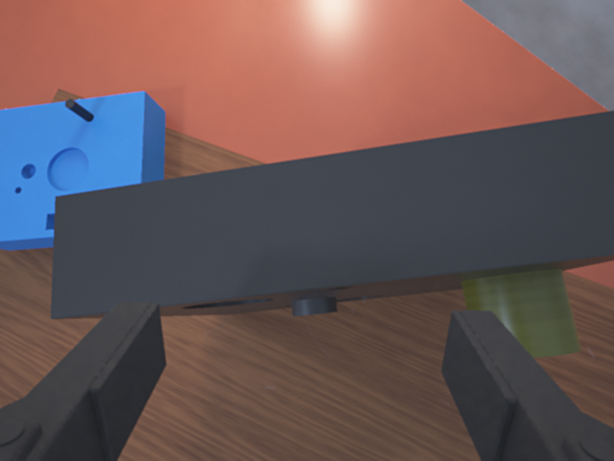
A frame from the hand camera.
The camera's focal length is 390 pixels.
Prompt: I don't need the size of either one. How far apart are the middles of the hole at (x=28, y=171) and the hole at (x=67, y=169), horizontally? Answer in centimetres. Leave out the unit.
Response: 3.7

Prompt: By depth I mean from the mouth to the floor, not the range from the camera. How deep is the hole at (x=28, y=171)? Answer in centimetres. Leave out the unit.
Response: 0.7

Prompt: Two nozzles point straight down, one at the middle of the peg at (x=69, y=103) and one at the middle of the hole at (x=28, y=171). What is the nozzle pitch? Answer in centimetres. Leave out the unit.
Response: 7.0

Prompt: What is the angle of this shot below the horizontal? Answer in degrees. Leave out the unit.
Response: 76

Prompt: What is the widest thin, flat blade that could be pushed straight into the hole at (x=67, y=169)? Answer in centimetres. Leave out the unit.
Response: 3.9

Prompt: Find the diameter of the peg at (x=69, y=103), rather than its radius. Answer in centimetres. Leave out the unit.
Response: 0.8

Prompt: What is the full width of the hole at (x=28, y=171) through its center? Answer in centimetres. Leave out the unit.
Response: 1.4

